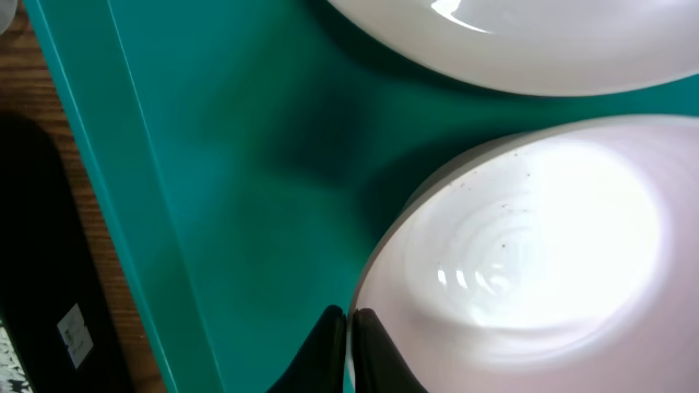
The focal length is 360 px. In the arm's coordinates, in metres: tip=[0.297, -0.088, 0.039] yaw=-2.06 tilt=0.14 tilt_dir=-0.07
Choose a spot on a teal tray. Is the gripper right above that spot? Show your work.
Teal tray: at (265, 131)
Going straight down, the gripper lands at: (354, 248)
Gap right in the image ≈ -0.030 m
Gap up in the image ≈ 0.044 m
Image right, in the arm's axes = (cos(yaw), sin(yaw)) = (cos(-2.06), sin(-2.06)) = (-0.470, -0.883)
Image up, in the arm's axes = (-sin(yaw), cos(yaw)) = (0.883, -0.470)
Move = gap right × image right + gap up × image up = -0.030 × (-0.470, -0.883) + 0.044 × (0.883, -0.470) = (0.053, 0.006) m
Goal = tip + move = (0.297, -0.088) + (0.053, 0.006) = (0.350, -0.082) m
Distance to move = √(0.053² + 0.006²) = 0.053 m
Lined up (within 0.02 m)? 0.053 ≥ 0.02, so no
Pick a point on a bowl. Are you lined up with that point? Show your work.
Bowl: at (528, 287)
Going straight down, the gripper lands at: (354, 248)
Gap right in the image ≈ 0.065 m
Gap up in the image ≈ -0.012 m
Image right, in the arm's axes = (cos(yaw), sin(yaw)) = (cos(-2.06), sin(-2.06)) = (-0.470, -0.883)
Image up, in the arm's axes = (-sin(yaw), cos(yaw)) = (0.883, -0.470)
Move = gap right × image right + gap up × image up = 0.065 × (-0.470, -0.883) + (-0.012) × (0.883, -0.470) = (-0.041, -0.052) m
Goal = tip + move = (0.297, -0.088) + (-0.041, -0.052) = (0.256, -0.140) m
Distance to move = √((-0.041)² + (-0.052)²) = 0.066 m
Lined up (within 0.02 m)? 0.066 ≥ 0.02, so no
